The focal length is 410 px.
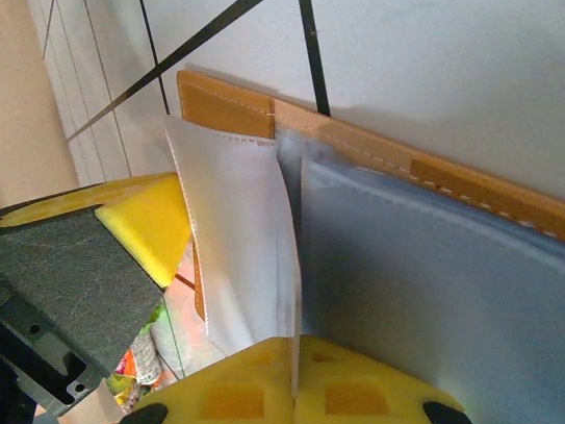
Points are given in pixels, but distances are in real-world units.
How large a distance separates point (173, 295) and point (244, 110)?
16.7cm

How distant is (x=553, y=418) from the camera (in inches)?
2.32

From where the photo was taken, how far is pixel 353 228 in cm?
8.4

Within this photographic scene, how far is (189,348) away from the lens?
24.9 centimetres

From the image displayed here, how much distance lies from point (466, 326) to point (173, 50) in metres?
0.13

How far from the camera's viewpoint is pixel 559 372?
56mm

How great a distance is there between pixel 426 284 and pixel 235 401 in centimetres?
3.9

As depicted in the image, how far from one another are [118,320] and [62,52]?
12.26 inches

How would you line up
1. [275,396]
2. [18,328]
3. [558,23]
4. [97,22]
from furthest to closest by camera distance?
[97,22] > [18,328] > [275,396] > [558,23]

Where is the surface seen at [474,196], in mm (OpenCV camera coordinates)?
(29, -2, 61)

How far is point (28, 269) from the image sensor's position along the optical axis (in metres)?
0.12

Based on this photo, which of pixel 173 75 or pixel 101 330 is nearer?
pixel 101 330

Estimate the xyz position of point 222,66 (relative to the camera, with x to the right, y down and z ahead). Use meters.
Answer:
(-0.017, -0.042, 0.117)

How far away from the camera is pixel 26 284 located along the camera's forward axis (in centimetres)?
11.8

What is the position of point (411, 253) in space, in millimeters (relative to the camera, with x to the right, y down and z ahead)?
(23, 7, 73)

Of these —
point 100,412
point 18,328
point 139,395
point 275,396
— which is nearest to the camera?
point 275,396

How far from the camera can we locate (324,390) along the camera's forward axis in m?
0.07

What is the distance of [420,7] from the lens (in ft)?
0.20

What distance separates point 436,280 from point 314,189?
33 mm

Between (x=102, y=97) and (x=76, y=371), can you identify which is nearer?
(x=76, y=371)

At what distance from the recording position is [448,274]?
6.8 centimetres

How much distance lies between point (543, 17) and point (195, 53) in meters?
0.10

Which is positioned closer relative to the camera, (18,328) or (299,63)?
(299,63)
